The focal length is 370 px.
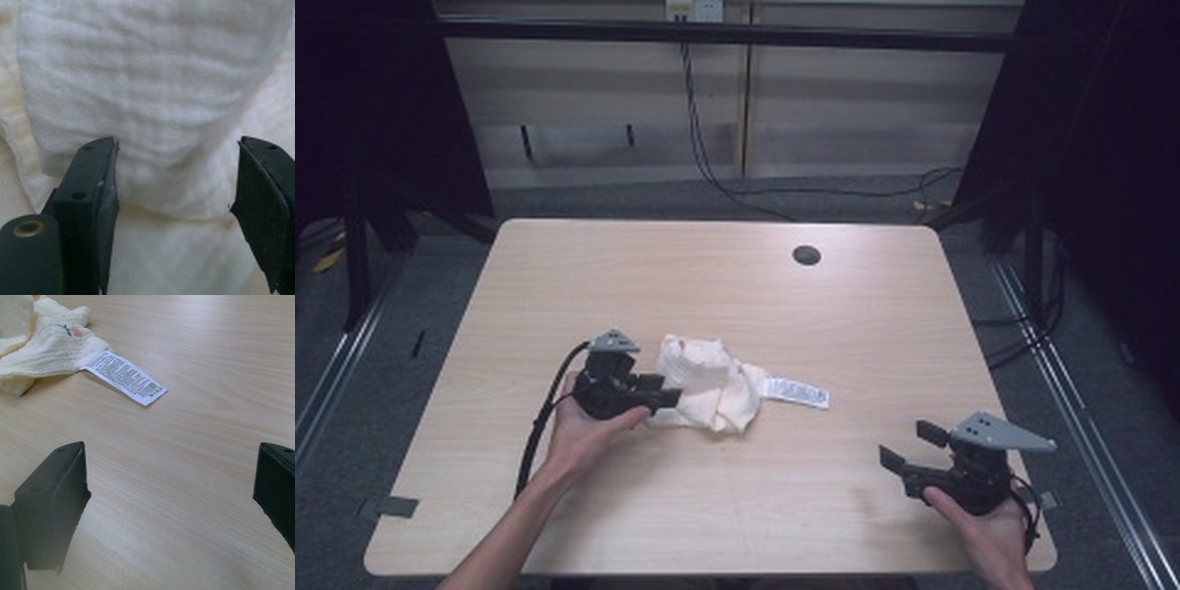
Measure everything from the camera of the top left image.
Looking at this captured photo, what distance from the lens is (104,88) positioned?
8.9 centimetres

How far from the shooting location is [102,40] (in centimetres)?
8.6

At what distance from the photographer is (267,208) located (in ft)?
0.258

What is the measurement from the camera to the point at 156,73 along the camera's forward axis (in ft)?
0.297

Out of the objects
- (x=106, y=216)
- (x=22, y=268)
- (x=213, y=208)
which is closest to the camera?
(x=22, y=268)

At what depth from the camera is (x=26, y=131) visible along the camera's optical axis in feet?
0.428

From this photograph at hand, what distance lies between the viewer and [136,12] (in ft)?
0.272

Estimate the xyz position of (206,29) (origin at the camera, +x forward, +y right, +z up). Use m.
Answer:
(0.083, 0.014, 0.027)

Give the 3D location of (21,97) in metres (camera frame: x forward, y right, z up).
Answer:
(0.135, -0.047, 0.019)

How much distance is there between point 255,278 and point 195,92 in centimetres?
7.2

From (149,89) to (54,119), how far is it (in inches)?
1.03

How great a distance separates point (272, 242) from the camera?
7.7 centimetres

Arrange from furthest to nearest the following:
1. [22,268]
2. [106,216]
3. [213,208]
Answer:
[213,208], [106,216], [22,268]

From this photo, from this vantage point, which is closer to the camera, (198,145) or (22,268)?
(22,268)

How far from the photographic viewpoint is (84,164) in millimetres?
82

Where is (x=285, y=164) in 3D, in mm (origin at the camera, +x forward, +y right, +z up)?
(82, 31, -4)

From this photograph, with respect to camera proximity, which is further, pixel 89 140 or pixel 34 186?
pixel 34 186

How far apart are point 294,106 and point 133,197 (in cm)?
7.6

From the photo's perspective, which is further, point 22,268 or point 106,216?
point 106,216

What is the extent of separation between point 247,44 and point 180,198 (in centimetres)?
4.4

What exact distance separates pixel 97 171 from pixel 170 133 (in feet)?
0.083

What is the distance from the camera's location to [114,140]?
0.093m
